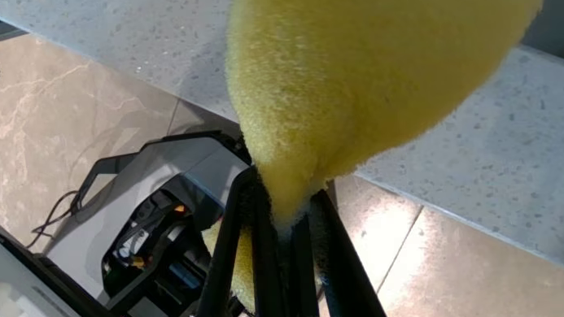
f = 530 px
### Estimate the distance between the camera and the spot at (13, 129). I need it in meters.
1.48 m.

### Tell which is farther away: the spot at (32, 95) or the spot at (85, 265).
The spot at (32, 95).

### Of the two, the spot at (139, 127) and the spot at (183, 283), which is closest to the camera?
The spot at (183, 283).

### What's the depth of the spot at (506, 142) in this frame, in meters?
0.31 m.

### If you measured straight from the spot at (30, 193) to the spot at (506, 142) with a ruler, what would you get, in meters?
1.48 m.

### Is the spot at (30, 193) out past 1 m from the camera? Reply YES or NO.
YES.

